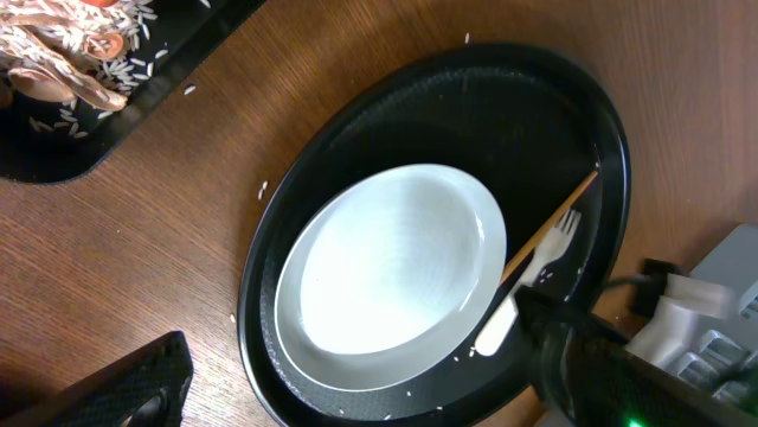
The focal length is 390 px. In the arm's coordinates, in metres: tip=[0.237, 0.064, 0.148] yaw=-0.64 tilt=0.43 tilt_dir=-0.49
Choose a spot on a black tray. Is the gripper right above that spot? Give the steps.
Black tray: pixel (43, 159)
Spot straight below the gripper: (275, 184)
Error right in the image ≈ -0.099 m
Error up in the image ≈ 0.025 m
Image right, in the arm's axes = (cos(yaw), sin(yaw)) = (cos(-0.64), sin(-0.64)) = (0.802, -0.597)
Image up, in the arm's axes = (-sin(yaw), cos(yaw)) = (0.597, 0.802)
Move = error right × image right + error up × image up = -0.099 × (0.802, -0.597) + 0.025 × (0.597, 0.802) = (-0.064, 0.079) m
Goal = tip + move = (0.237, 0.064) + (-0.064, 0.079) = (0.173, 0.143) m
Distance to move = √((-0.064)² + 0.079²) = 0.102 m
Lined up (within 0.02 m)? 0.102 ≥ 0.02, so no
